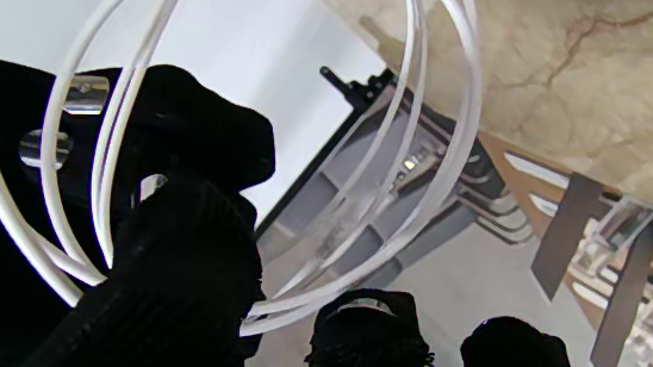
Which is farther out, the spot at pixel (119, 185) or the spot at pixel (303, 147)? Answer in a sentence.
Of the spot at pixel (119, 185) and the spot at pixel (303, 147), the one farther from the camera is the spot at pixel (303, 147).
ok so the spot at pixel (182, 117) and the spot at pixel (490, 268), which one is further away from the camera in this shot
Answer in a sentence.
In this photo, of the spot at pixel (182, 117) and the spot at pixel (490, 268), the more distant one is the spot at pixel (490, 268).
What depth does the camera see the spot at pixel (405, 260) at? Answer in a sentence.
The estimated depth of the spot at pixel (405, 260) from the camera is 85.8 cm.
Please tell me the depth of the spot at pixel (28, 100) as seen from the camera. Answer in a sentence.
The depth of the spot at pixel (28, 100) is 18.3 cm.
